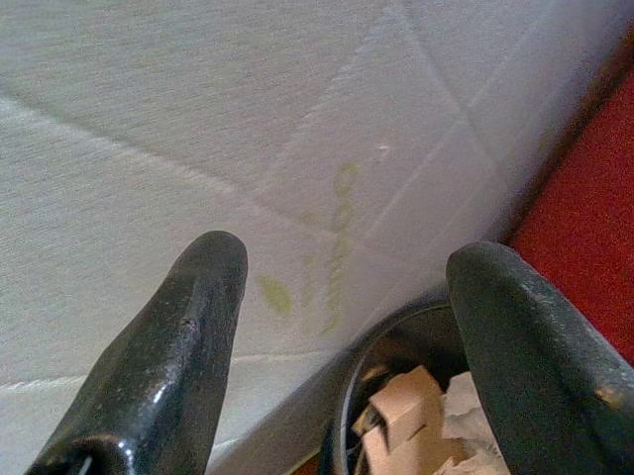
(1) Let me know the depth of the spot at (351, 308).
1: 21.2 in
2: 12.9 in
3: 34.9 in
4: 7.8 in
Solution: 2
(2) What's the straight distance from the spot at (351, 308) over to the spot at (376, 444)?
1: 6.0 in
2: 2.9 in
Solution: 1
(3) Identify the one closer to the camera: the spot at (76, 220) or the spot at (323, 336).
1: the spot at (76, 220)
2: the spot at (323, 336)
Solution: 1
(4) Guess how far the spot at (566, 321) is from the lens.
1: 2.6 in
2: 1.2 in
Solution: 1
